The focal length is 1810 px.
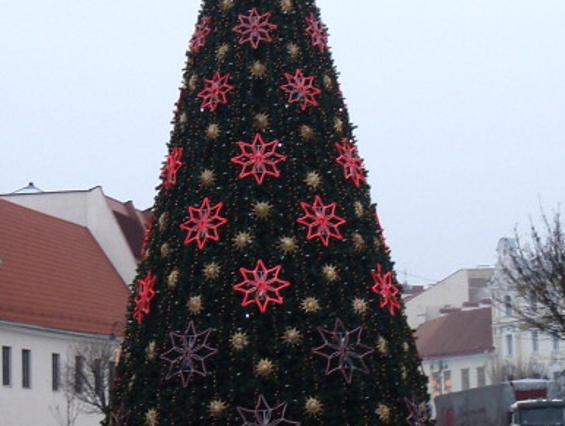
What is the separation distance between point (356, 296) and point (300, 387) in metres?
2.07

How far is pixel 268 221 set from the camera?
32.7 metres

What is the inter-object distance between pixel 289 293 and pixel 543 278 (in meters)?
14.1

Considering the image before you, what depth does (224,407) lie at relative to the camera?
105 ft

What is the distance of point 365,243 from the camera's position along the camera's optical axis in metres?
33.4

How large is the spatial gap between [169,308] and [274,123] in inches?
153

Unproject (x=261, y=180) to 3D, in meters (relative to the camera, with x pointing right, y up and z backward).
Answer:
(-0.38, 0.58, -32.86)

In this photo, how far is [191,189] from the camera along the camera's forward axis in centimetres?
3348

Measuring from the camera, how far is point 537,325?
43584mm

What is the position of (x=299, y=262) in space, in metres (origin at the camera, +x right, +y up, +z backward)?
(0.30, -0.89, -32.49)

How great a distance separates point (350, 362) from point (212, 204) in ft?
12.6

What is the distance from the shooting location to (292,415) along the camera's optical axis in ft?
104

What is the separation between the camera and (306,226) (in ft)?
107

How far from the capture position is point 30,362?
77638 millimetres

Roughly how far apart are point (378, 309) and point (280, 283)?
206 cm

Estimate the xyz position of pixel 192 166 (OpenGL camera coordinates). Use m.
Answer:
(-1.66, 0.87, -33.55)

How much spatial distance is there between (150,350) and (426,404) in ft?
17.2

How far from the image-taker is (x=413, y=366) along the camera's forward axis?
33.5 meters
